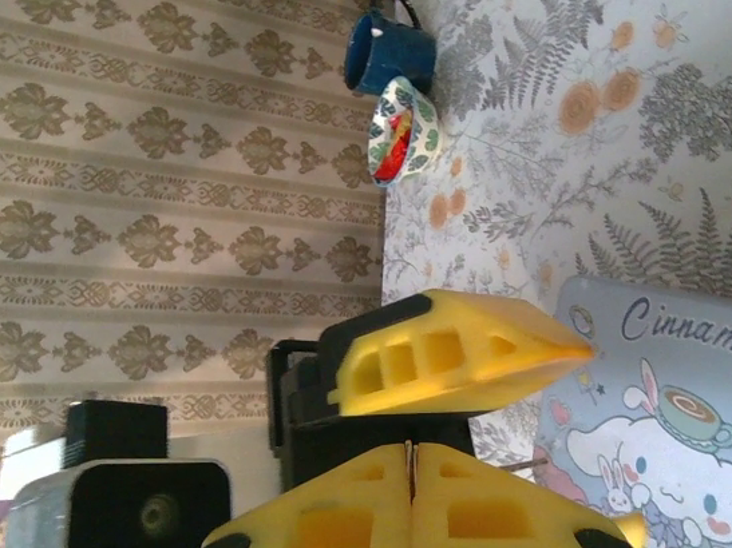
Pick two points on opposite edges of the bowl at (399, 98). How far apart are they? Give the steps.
Physical size ≈ 11.2 cm
Opposite edges: (404, 78), (404, 177)
Apparent size = 177 - 78 = 99 px
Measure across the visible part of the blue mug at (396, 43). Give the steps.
Physical size ≈ 10.4 cm
Opposite edges: (351, 36), (435, 49)
Apparent size = √((435 - 351)² + (49 - 36)²) = 85 px
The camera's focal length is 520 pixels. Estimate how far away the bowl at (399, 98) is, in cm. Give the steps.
Distance from the camera = focal length × physical size / apparent size = 520 × 11.2 / 99 = 58.8 cm
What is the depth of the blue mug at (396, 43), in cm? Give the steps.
Distance from the camera = focal length × physical size / apparent size = 520 × 10.4 / 85 = 63.6 cm
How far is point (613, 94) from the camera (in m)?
0.371
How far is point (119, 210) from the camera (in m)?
0.647
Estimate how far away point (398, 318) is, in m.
0.136
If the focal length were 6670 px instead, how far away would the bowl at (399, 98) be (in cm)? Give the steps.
Distance from the camera = focal length × physical size / apparent size = 6670 × 11.2 / 99 = 754.6 cm
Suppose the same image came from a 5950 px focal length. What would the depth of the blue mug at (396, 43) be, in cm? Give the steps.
Distance from the camera = focal length × physical size / apparent size = 5950 × 10.4 / 85 = 728.0 cm
